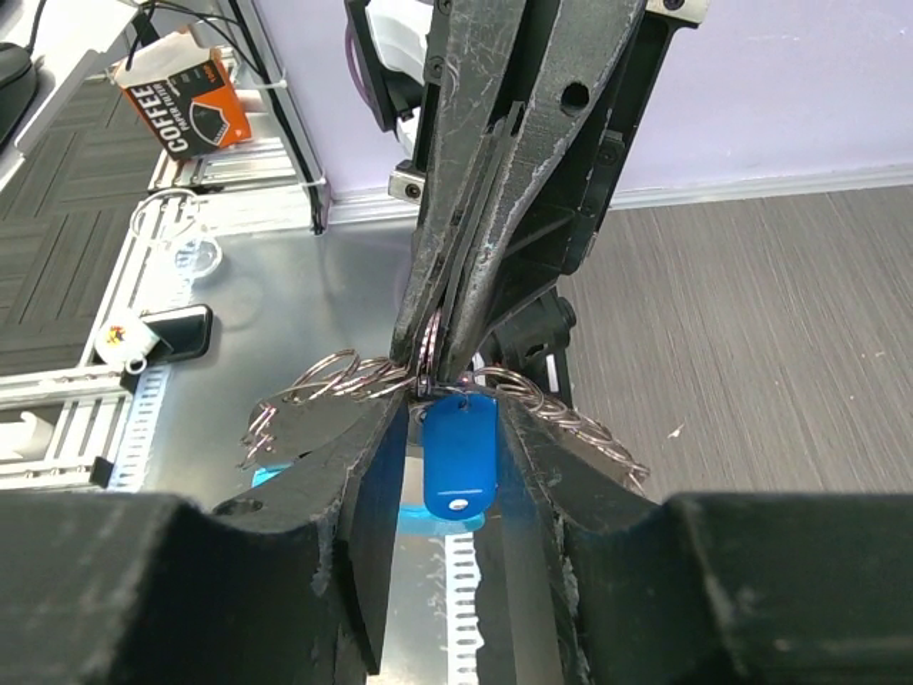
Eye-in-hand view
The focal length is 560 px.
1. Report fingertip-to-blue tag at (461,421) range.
0.3 inches.
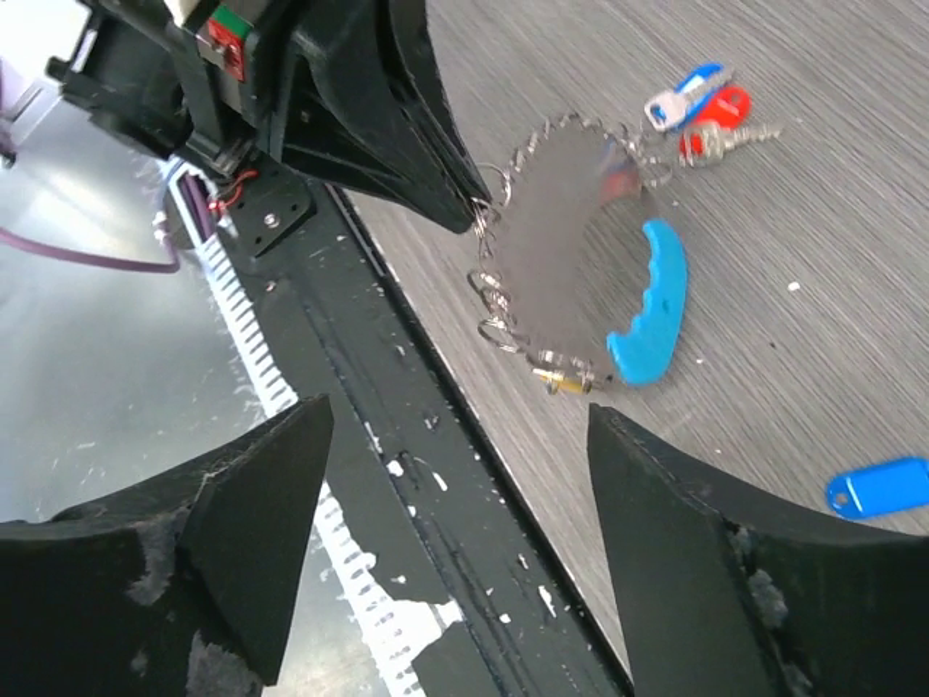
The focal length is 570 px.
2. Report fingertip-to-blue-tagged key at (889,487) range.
9.4 inches.
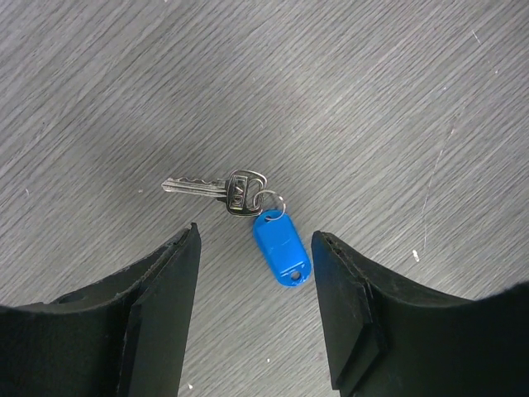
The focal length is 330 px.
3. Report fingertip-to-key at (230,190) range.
1.4 inches.
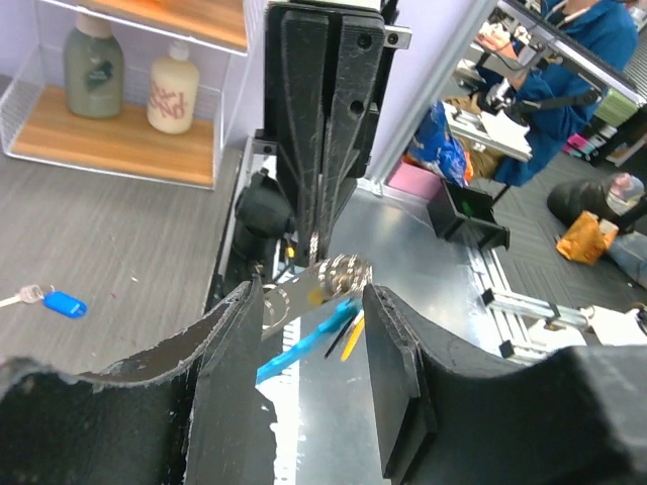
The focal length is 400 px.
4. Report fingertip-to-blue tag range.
17.5 inches.
